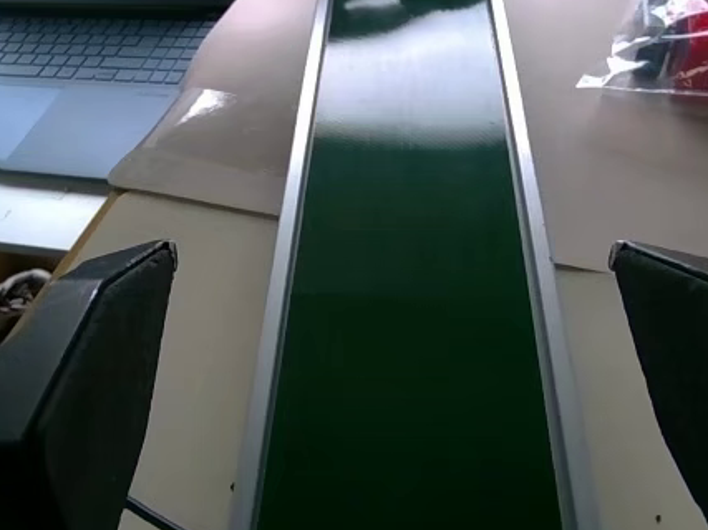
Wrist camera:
Question: Depth estimate for point [420, 128], please. Answer in cm.
Answer: ~25.9 centimeters

Question: Work out how far point [297, 252] is from the camera's viewpoint. Answer in cm.
Answer: ~21.8 centimeters

Question: Is point [252, 2] nearer than 20 centimeters to the camera or not?
Answer: nope

Question: Which one is more in the foreground, point [173, 108] or point [486, 183]?
Answer: point [486, 183]

Question: Less than 19 centimeters from the camera: is that where point [700, 494] is?
Answer: yep

Question: If I'm looking through this camera, how far away is point [665, 307]? Answer in cm.
Answer: ~9.0 centimeters

